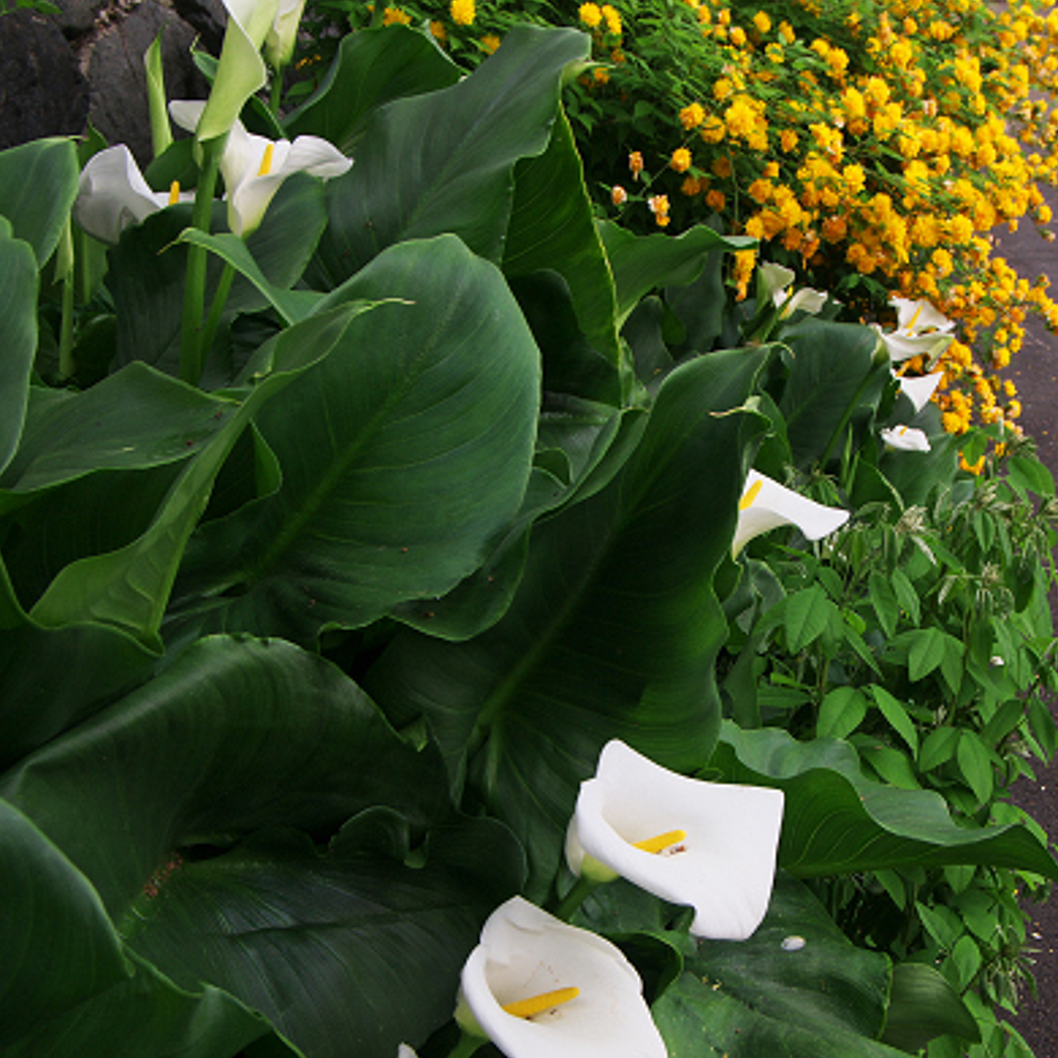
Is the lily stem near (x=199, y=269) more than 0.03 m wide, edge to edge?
no

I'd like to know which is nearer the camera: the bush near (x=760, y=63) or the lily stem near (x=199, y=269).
lily stem

